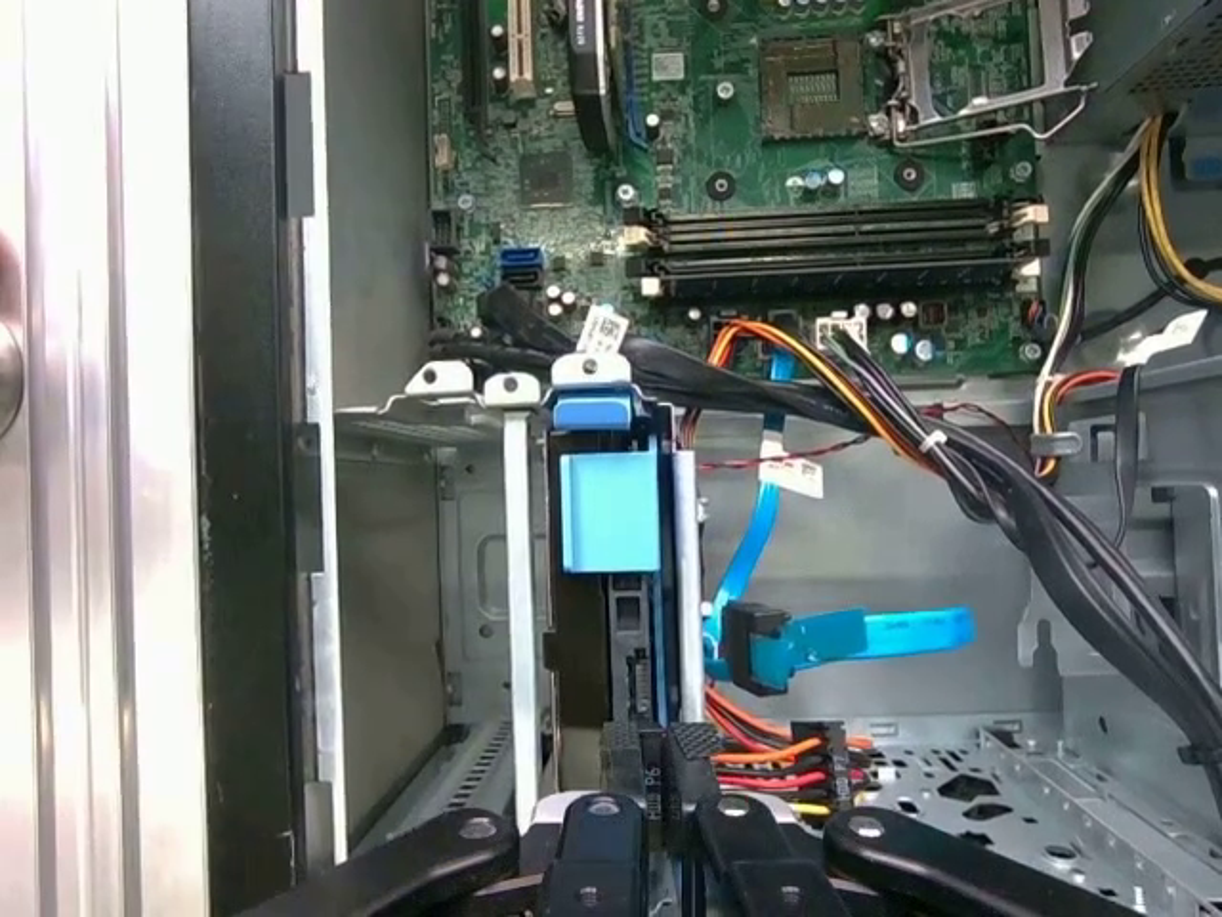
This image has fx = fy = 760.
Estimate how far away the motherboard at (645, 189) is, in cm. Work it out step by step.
Physical span ≈ 24.3 cm
Edge pixels: (432, 189), (1037, 189)
Apparent span = 1037 - 432 = 605 px
Depth = focal length × physical span / apparent span = 760 × 24.3 / 605 = 30.5 cm
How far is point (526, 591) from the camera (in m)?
0.170
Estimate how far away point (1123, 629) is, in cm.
19.0
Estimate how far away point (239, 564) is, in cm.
15.5
